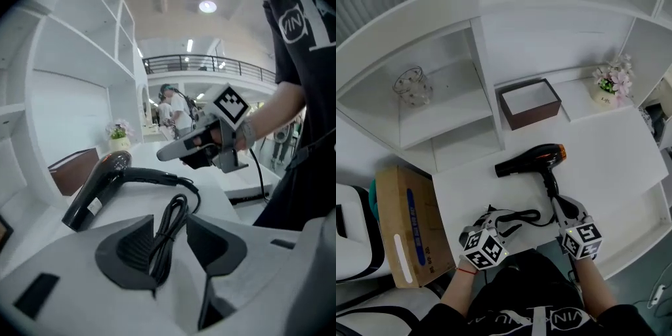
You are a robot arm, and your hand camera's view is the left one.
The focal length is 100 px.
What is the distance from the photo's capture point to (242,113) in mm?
129

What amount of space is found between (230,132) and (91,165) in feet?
1.480

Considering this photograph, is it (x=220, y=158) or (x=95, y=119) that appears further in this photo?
(x=95, y=119)

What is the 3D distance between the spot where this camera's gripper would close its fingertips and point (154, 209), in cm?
9.0

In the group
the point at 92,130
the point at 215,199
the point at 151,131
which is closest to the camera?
the point at 215,199

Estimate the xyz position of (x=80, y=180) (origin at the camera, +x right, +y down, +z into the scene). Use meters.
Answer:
(-0.298, 0.044, 0.274)

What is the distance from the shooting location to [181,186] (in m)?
0.244

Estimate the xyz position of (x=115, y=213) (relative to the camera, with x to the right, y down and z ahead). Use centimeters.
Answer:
(-10.7, 9.3, 18.0)

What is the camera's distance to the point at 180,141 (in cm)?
16.4

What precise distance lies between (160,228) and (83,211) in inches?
5.34

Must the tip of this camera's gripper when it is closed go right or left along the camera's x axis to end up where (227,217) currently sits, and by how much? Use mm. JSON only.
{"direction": "right", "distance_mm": 97}

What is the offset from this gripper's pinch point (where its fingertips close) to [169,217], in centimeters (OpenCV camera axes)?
(-0.9, 3.1, 4.7)

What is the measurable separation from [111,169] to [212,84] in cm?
469.1

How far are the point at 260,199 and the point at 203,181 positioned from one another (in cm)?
26.7

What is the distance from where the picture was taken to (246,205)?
0.292 meters

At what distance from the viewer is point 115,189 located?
21.4 cm

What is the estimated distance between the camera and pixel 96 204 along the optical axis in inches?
6.28

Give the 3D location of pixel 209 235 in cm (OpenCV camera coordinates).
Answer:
(3.4, 5.7, 7.1)

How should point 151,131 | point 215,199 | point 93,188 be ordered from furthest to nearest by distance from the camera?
point 151,131 → point 215,199 → point 93,188

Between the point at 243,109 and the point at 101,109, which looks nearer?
the point at 243,109

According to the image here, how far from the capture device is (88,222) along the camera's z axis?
0.452 ft

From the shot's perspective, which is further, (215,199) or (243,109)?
(215,199)

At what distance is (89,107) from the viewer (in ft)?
1.551

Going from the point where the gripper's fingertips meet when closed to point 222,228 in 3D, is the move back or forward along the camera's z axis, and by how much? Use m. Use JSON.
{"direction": "back", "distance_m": 0.041}

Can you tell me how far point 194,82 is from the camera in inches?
116.27

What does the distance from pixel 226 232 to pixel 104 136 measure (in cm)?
82.3

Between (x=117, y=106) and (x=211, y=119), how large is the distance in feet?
2.655
